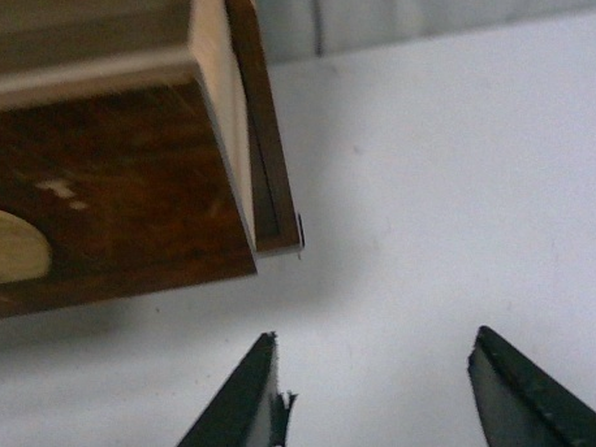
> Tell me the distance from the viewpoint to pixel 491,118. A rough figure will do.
About 43 centimeters.
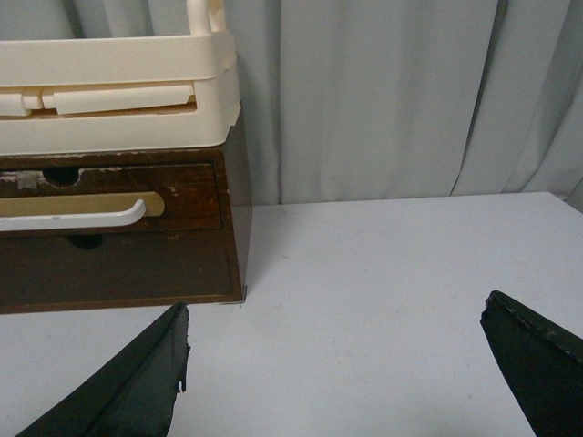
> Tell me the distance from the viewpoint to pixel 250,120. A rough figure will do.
About 63 centimeters.
